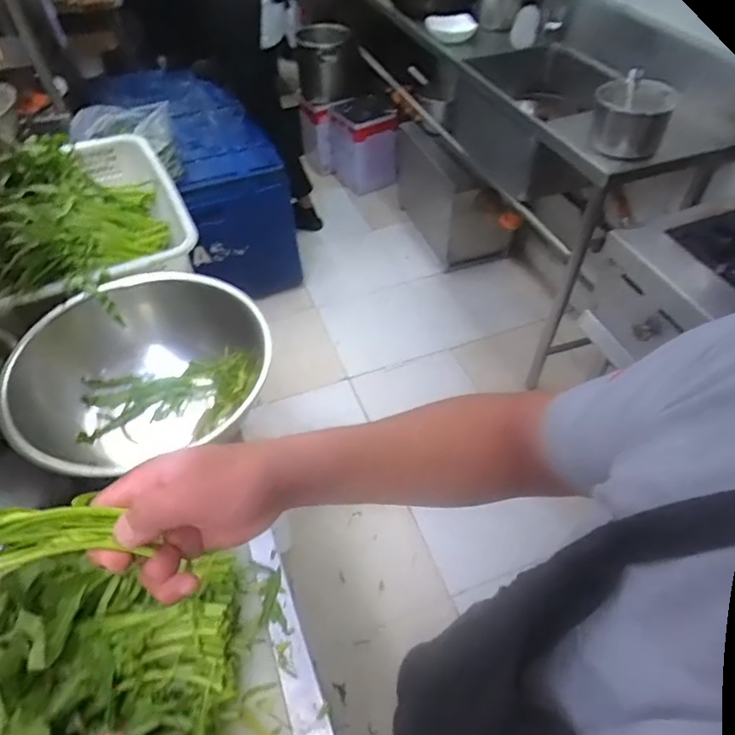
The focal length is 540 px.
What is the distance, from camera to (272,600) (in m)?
0.604

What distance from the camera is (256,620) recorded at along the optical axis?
0.586m

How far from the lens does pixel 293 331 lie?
2065 millimetres

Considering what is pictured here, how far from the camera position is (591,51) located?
5.475 feet

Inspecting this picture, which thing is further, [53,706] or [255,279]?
[255,279]

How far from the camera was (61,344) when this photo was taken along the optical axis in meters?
0.671

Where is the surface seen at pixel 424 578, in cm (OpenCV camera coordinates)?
(15.1, 56.2, 143.5)

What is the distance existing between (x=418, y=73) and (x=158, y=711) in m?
2.185

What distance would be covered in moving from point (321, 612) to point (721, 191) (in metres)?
1.469

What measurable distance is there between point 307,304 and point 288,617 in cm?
161.2

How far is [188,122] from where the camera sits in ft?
5.981

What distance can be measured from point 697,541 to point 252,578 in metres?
0.490

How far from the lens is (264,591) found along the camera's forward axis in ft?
1.999

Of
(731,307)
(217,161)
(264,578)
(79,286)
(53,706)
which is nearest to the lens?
(53,706)

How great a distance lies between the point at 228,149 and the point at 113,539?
178.5cm

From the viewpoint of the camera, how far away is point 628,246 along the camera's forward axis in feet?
3.682

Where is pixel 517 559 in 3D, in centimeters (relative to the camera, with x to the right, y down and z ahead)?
(36.6, 46.8, 130.9)

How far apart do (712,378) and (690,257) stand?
99.5 cm

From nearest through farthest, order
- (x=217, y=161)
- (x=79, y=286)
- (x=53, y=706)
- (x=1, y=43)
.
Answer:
(x=53, y=706) → (x=79, y=286) → (x=1, y=43) → (x=217, y=161)

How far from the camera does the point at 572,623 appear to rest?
0.280 metres

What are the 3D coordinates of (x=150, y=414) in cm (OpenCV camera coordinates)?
(-30.7, 6.7, 76.2)

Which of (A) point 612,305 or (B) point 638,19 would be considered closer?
(A) point 612,305

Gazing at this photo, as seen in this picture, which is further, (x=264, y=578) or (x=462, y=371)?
(x=462, y=371)
